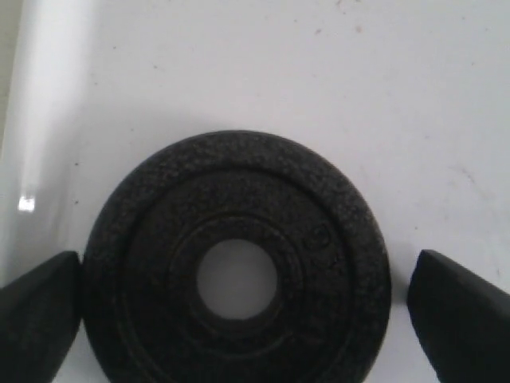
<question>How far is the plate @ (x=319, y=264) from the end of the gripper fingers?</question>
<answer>0.9in</answer>
